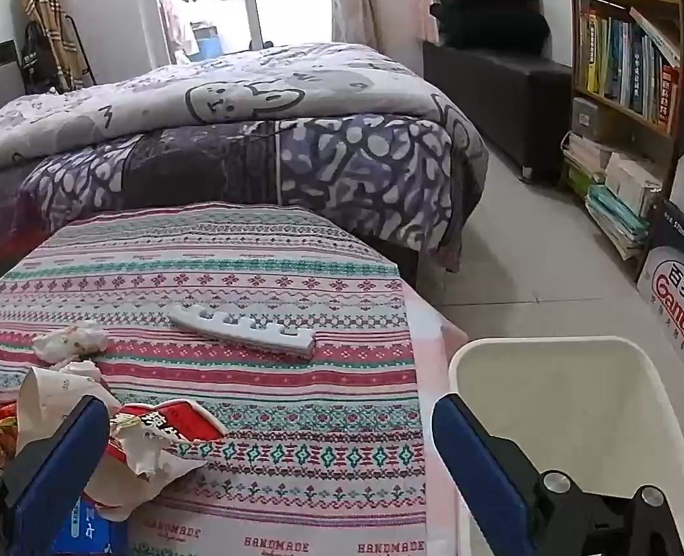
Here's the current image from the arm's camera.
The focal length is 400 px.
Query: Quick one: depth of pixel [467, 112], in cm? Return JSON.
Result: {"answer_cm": 167}
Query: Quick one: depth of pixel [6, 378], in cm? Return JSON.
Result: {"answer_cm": 30}
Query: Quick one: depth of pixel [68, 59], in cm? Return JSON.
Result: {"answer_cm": 191}
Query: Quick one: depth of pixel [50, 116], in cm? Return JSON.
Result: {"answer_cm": 68}
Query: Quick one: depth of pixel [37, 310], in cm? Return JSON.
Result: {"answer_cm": 39}
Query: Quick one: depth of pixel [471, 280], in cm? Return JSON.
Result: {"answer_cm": 84}
